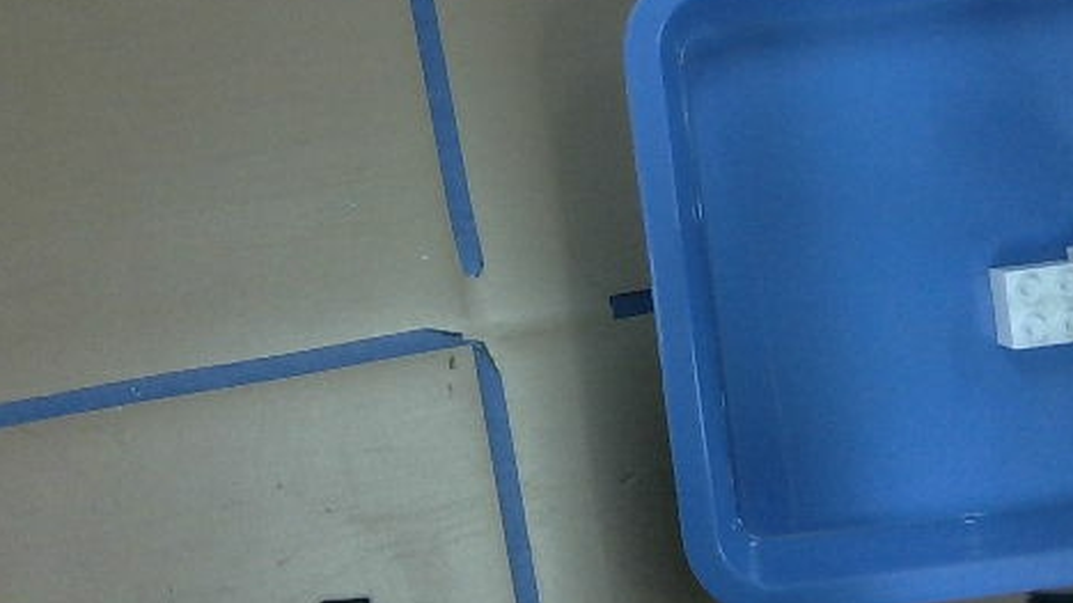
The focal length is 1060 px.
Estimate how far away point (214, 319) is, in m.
0.453
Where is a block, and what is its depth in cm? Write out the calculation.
Location: (1037, 296)
Edges: (1036, 263), (1044, 346)
Apparent size = √((1044 − 1036)² + (346 − 263)²) = 83 px
Actual size ≈ 3.3 cm
Distance from the camera = focal length × actual size / apparent size = 1060 × 3.3 / 83 = 42.1 cm
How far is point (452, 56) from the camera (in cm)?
45.0
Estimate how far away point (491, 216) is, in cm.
45.2
